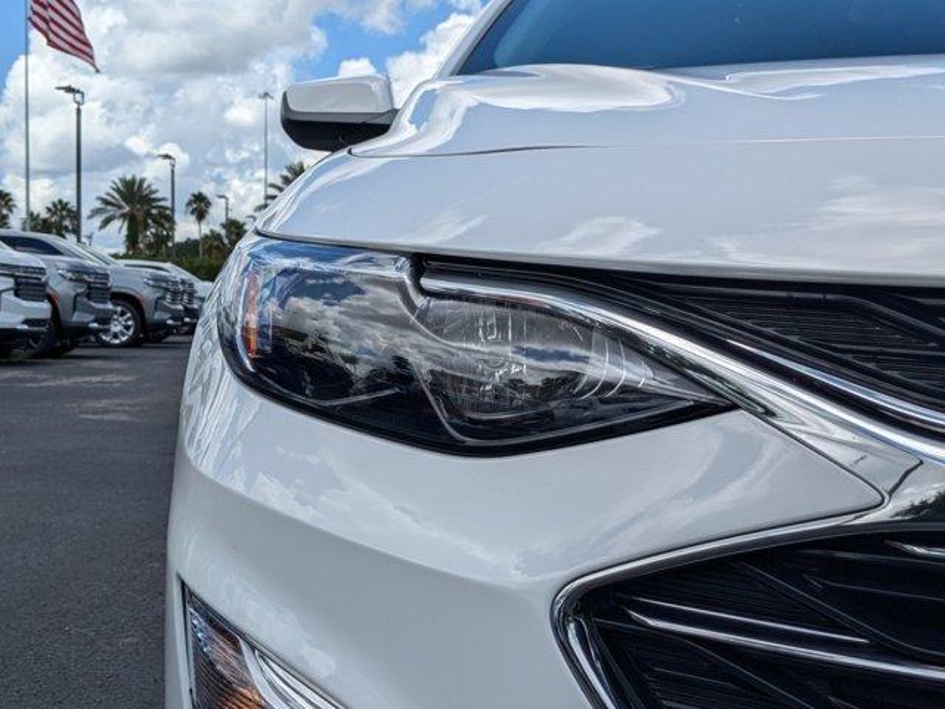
How much distance separates the camera from the car side mirror?
[A] 2.46 m [B] 3.52 m
Answer: [B]
